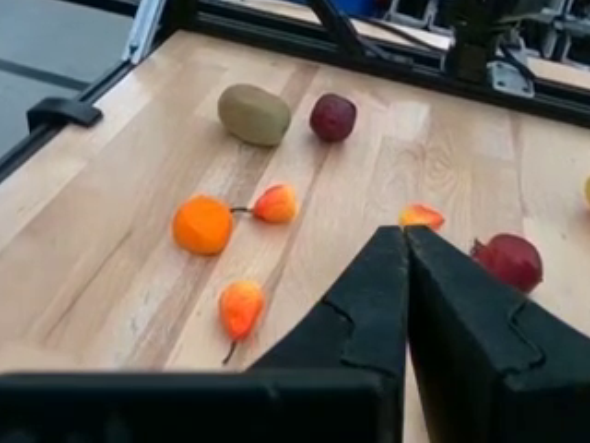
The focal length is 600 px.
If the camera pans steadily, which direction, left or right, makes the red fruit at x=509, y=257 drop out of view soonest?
left
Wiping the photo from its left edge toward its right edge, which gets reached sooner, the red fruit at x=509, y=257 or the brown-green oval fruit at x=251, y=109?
the brown-green oval fruit
